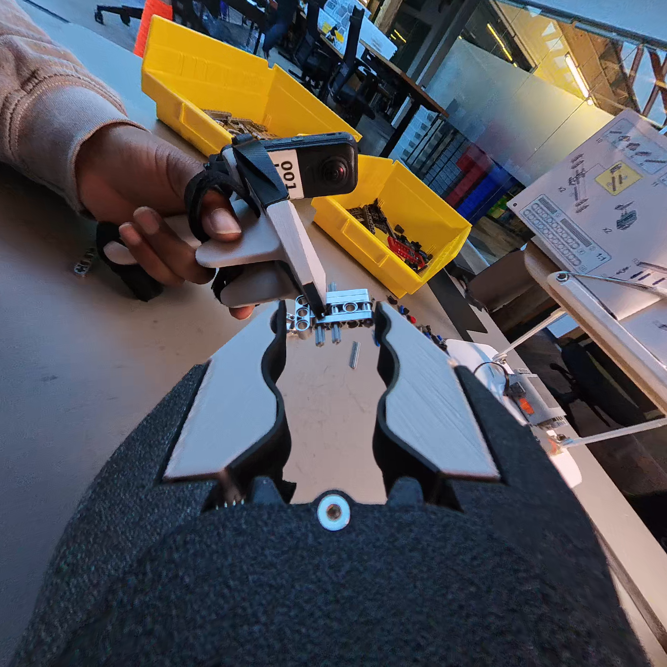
Please verify whether the lens is less than 3m from the surface at 582,389.
Yes
Along the optical axis, what's the offset from the short grey axle pin located at 354,354 to the surface at 438,44? A rough figure will do. Use a full sentence.
In this image, the surface at 438,44 is behind the short grey axle pin located at 354,354 by roughly 4.6m.
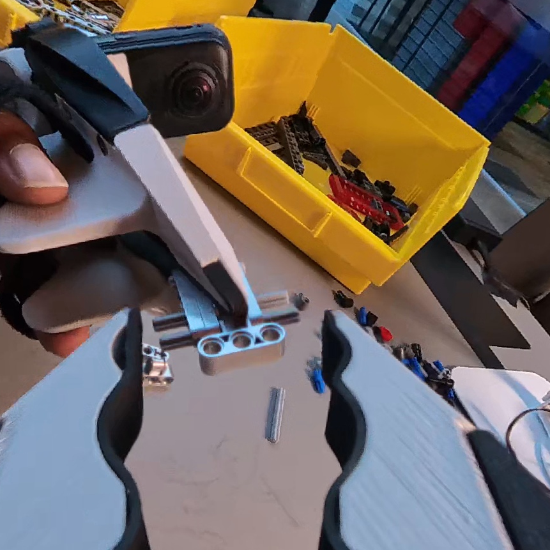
Please verify whether the lens is less than 0.33m from the grey three-hole beam assembly located at 241,344.
Yes
Along the optical axis, what's the offset from the surface at 405,446 to the short grey axle located at 275,414? A rough figure will do. Use a full sentence.
In this image, the short grey axle located at 275,414 is behind the surface at 405,446 by roughly 0.2m.
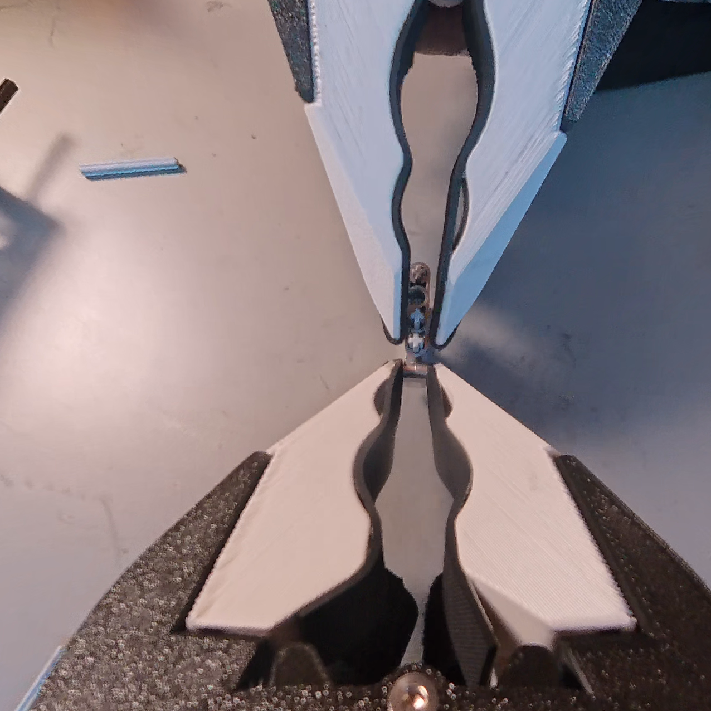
Please verify whether the lens is less than 0.25m from the beam located at 418,300.
Yes
